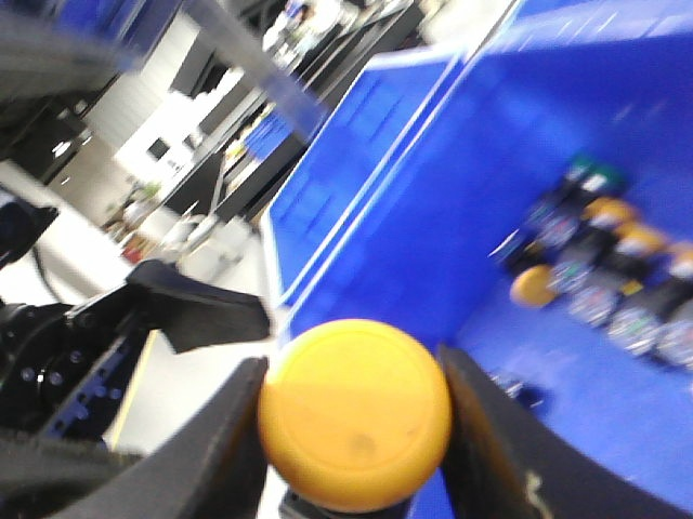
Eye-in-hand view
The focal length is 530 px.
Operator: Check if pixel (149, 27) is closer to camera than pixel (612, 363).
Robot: no
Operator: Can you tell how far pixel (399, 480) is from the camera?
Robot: 9 centimetres
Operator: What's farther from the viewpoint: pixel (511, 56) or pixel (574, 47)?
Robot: pixel (511, 56)
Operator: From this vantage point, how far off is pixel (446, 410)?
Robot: 10 centimetres
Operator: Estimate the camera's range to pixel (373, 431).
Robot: 10 centimetres
